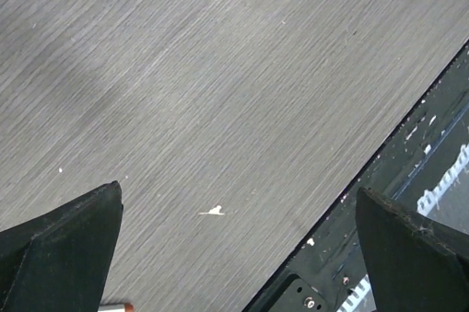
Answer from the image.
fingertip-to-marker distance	21.6 cm
